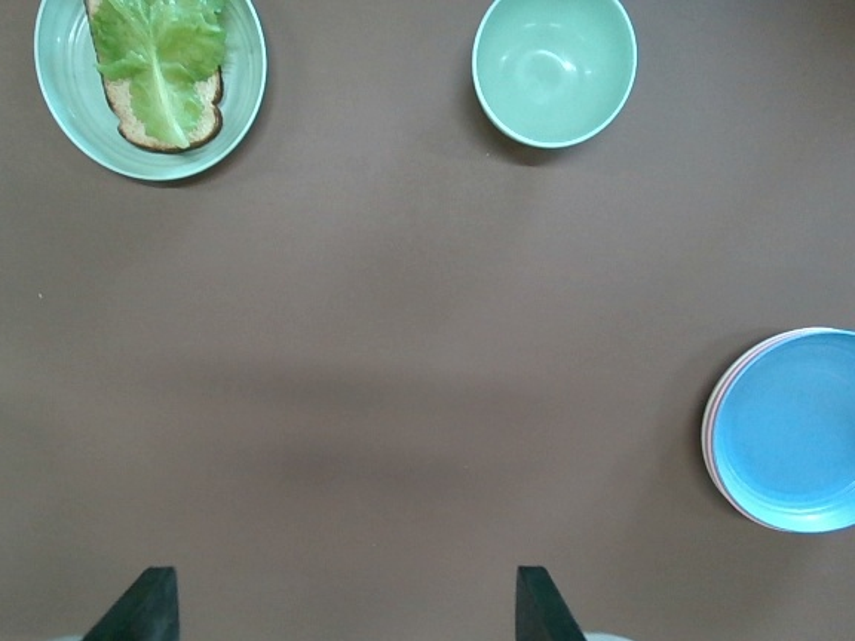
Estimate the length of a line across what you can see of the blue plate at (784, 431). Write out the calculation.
Real span: about 18.5 cm
Edge pixels: (783, 342), (783, 528)
Span in the image = 528 - 342 = 186 px
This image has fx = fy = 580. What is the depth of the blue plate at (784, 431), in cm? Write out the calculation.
Depth = focal length * real span / span in the image = 580 * 18.5 / 186 = 57.7 cm
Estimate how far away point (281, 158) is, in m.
0.530
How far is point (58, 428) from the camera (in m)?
0.578
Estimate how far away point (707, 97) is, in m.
0.520
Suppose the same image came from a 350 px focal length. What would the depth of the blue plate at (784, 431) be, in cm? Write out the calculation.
Depth = focal length * real span / span in the image = 350 * 18.5 / 186 = 34.8 cm
